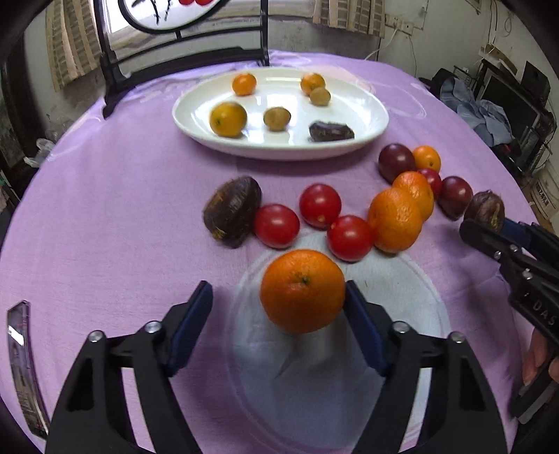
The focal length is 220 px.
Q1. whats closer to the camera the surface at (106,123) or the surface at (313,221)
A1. The surface at (313,221).

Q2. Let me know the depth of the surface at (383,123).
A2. Around 185 mm.

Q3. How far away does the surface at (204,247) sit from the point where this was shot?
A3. Around 144 mm.

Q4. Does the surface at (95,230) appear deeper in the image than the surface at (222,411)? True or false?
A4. True.

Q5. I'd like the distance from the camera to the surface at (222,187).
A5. Around 139 mm.

